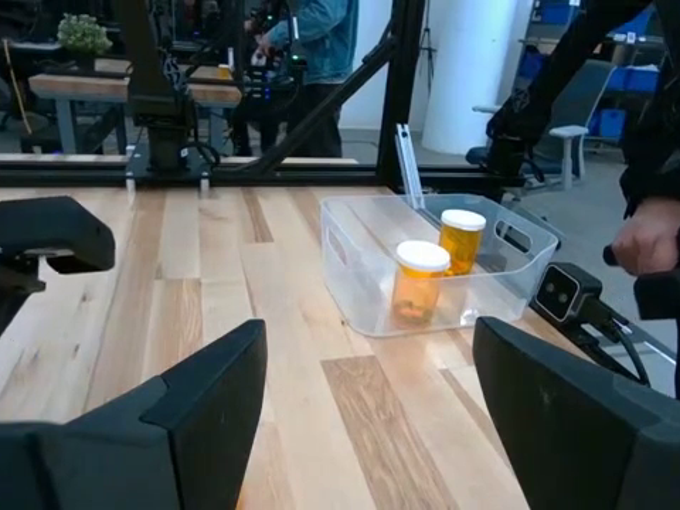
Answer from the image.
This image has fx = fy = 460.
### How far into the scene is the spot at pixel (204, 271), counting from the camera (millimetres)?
About 478 millimetres from the camera.

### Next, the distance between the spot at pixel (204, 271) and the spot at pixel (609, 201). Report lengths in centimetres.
About 371.6 centimetres.

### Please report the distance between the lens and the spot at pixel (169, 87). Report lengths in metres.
Looks like 0.607 metres.

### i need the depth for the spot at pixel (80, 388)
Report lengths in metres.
0.312 metres, roughly.

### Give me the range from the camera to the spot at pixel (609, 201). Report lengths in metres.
It's 3.462 metres away.

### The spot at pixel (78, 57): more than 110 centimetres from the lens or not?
yes

